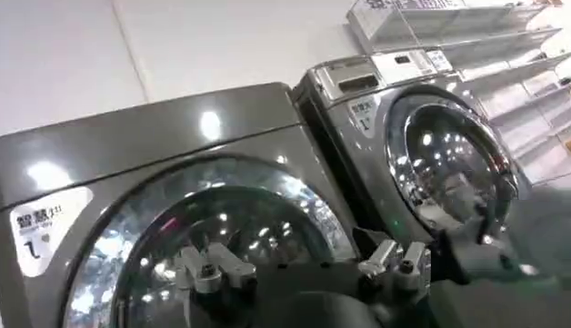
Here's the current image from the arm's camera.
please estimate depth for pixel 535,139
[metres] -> 3.219 m
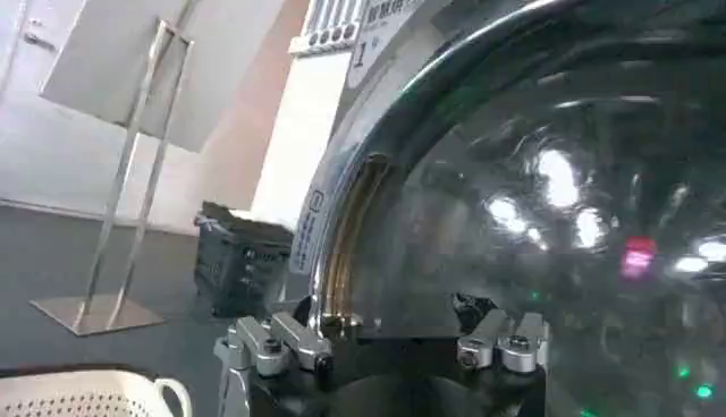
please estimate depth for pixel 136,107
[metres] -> 1.232 m
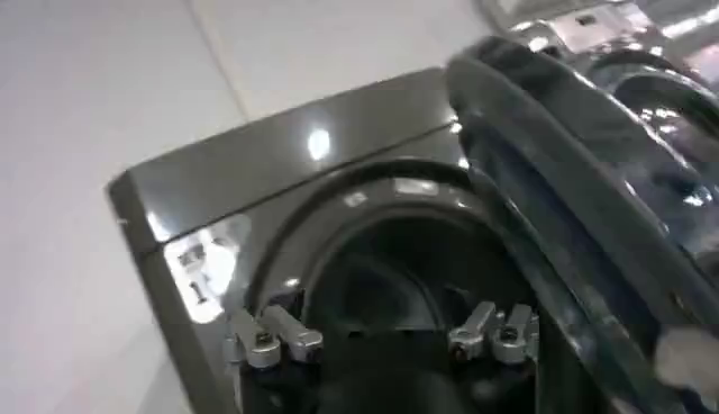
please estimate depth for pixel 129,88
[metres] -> 1.564 m
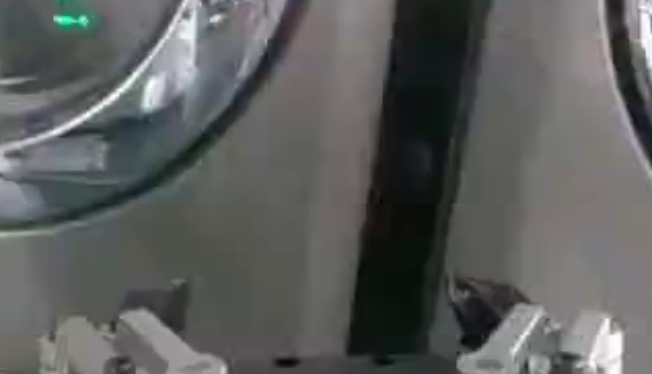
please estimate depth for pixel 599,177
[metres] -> 0.572 m
